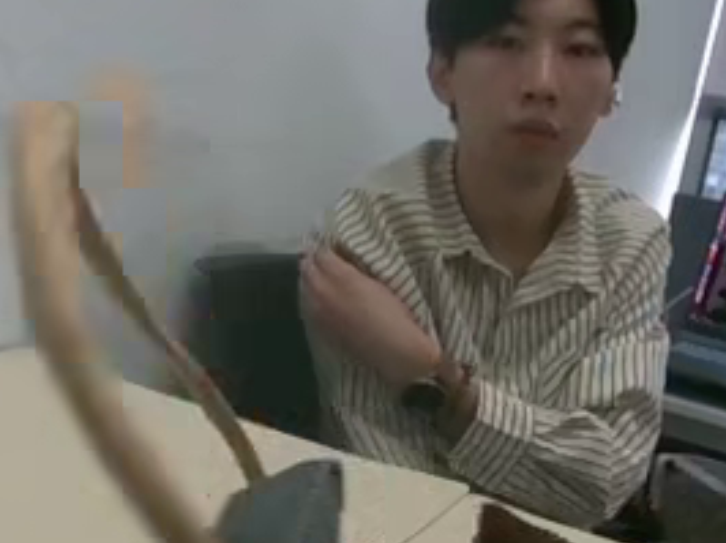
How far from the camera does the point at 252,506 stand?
0.287 feet

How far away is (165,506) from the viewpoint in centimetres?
7.7

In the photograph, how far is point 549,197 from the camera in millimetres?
1056

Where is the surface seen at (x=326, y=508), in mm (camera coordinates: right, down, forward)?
(-3, 20, 91)

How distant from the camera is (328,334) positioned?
1076 mm

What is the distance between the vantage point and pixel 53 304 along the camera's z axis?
76 mm

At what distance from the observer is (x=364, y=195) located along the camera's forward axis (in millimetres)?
1096

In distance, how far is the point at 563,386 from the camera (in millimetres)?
1085

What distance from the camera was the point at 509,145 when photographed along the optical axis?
3.290ft

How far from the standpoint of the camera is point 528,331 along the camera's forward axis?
1091mm
